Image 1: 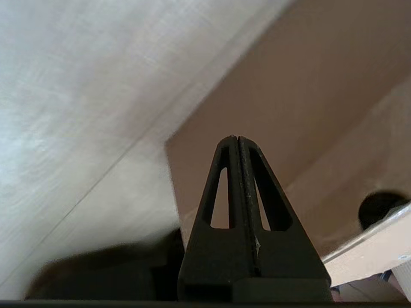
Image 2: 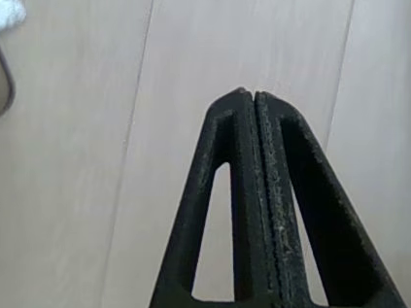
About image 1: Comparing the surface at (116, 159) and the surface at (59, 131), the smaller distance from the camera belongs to the surface at (59, 131).
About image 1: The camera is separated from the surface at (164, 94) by 8.7 in.
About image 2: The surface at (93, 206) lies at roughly 25.4 in from the camera.
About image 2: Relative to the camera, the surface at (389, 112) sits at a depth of 24.8 in.
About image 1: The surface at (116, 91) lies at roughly 8.0 in from the camera.
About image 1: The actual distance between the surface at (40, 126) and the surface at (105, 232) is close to 9.9 in.
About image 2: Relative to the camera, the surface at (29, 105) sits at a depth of 24.9 in.
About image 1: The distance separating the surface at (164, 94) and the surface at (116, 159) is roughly 3.7 in.
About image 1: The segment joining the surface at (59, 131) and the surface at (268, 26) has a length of 7.0 in.
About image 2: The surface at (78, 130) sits 25.0 in from the camera.
